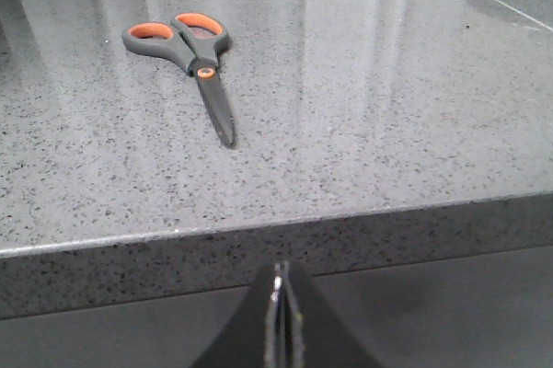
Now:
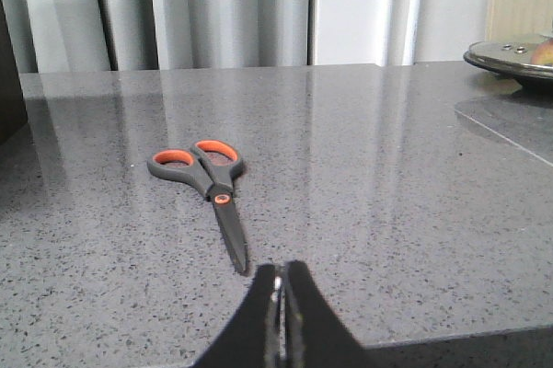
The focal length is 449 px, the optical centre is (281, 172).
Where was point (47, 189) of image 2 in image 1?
[14, 65]
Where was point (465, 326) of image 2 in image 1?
[465, 192]
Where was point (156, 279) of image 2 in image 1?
[136, 152]
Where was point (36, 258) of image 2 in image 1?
[4, 133]
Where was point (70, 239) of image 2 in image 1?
[41, 114]
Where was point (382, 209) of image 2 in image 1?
[381, 82]
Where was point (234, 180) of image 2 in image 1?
[219, 56]
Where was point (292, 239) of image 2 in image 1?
[282, 113]
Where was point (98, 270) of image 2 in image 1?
[73, 143]
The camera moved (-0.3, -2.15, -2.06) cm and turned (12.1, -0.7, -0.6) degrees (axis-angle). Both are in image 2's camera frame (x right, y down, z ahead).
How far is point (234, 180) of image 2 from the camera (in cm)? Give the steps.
In image 1: (219, 56)
Lens distortion: small
Corrected for the turn = (219, 56) rotated by (-12.1, 0.7, 0.6) degrees = (227, 153)
Parallax in y = 153 - 180 = -27 px
Pixels from centre = 153 - 172 = -19 px
Depth = (focal length · move down - pixels from centre · move ahead) / parallax = (449 · (-2.15) - (-19) · (-2.06)) / (-27) = (-965.35 - 39.14) / (-27) = -1004.49 / (-27) = 37.2 cm
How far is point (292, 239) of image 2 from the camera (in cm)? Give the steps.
In image 1: (282, 113)
Lens distortion: small
Corrected for the turn = (282, 113) rotated by (-12.1, 0.7, 0.6) degrees = (288, 208)
Parallax in y = 208 - 239 = -31 px
Pixels from centre = 208 - 172 = 36 px
Depth = (focal length · move down - pixels from centre · move ahead) / parallax = (449 · (-2.15) - 36 · (-2.06)) / (-31) = (-965.35 - (-74.16)) / (-31) = -891.19 / (-31) = 28.7 cm
